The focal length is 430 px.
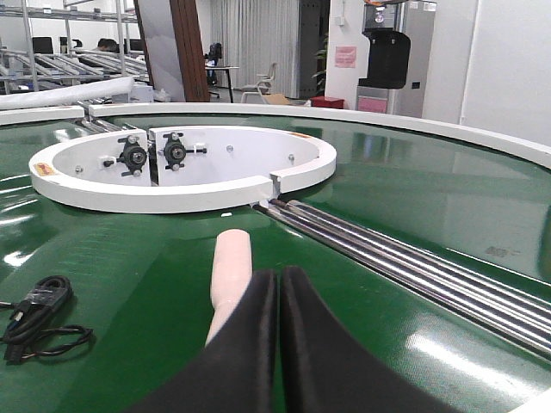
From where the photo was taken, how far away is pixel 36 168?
765 mm

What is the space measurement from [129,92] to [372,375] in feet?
6.724

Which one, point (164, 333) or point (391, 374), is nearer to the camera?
point (391, 374)

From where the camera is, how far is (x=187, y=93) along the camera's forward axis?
2091mm

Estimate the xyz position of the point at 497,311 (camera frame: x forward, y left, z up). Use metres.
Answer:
(0.445, -0.229, -0.125)

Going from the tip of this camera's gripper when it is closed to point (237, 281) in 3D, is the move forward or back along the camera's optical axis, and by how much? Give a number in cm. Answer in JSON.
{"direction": "forward", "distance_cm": 25.3}

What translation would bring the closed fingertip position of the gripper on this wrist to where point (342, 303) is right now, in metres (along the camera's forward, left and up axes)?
(0.333, -0.070, -0.089)

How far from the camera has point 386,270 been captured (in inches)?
20.60

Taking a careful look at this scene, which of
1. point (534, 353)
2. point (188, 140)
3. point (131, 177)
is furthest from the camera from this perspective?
point (188, 140)

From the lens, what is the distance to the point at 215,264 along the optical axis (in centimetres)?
42.0

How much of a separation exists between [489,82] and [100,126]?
2.940m

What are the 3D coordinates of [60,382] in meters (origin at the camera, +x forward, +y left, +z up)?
(0.340, 0.172, -0.152)

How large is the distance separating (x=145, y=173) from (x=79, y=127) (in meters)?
0.382

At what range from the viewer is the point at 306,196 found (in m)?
0.785

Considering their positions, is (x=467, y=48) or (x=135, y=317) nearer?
(x=135, y=317)

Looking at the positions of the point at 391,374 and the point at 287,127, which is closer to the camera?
the point at 391,374

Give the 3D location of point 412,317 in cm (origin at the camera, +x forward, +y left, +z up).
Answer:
(43.3, -13.8, -12.7)

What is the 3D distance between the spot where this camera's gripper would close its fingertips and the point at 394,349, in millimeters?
307

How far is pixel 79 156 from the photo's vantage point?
0.958 meters

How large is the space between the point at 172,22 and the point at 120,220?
159.1 cm

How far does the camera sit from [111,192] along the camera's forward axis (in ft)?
2.161

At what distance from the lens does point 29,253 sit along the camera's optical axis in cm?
54.4

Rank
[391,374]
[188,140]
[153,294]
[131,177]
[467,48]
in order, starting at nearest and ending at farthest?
[391,374] < [153,294] < [131,177] < [188,140] < [467,48]

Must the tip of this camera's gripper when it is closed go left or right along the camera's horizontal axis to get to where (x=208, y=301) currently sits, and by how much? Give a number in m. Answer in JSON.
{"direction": "left", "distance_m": 0.072}

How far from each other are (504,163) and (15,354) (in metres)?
1.044

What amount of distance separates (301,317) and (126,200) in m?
0.616

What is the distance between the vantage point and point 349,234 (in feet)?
2.047
